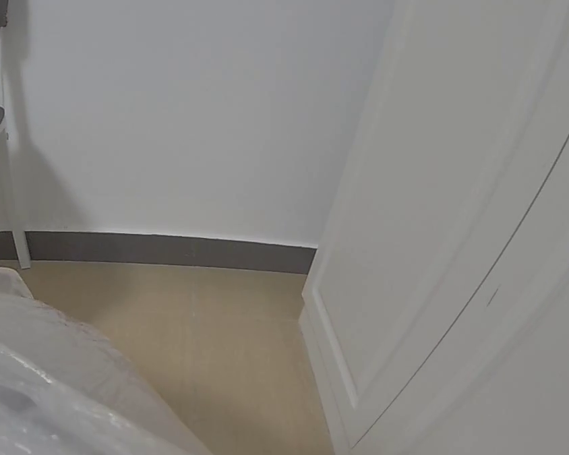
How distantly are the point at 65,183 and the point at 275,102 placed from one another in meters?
0.525

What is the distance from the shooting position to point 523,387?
0.247 meters

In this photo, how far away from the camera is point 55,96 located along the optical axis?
2.215ft

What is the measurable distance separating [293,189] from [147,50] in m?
0.464

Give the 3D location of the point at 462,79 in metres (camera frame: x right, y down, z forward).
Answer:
(0.204, -0.179, 0.391)

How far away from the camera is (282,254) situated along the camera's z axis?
100.4cm

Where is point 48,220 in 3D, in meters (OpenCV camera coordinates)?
(-0.600, -0.052, 0.794)

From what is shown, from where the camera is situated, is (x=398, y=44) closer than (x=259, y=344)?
Yes

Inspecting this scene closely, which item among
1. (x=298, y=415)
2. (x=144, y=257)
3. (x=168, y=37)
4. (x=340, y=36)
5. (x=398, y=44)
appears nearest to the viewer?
(x=398, y=44)

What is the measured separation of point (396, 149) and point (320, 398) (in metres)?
0.492

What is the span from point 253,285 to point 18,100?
2.429 ft

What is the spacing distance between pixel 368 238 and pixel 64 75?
0.692m

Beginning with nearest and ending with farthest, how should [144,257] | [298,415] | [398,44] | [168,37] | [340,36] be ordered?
[398,44]
[298,415]
[168,37]
[340,36]
[144,257]

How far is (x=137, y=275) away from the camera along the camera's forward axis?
0.871 meters

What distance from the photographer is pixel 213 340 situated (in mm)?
736

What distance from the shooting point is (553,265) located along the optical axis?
0.252 m

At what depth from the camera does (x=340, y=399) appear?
0.548 meters

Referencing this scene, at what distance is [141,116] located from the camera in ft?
2.460

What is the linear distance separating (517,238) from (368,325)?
0.279 metres

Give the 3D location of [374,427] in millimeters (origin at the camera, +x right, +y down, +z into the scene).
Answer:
(138, 277, 438)

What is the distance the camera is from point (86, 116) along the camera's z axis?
2.347 ft

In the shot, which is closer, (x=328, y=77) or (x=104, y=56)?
(x=104, y=56)

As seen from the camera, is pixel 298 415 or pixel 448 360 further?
pixel 298 415
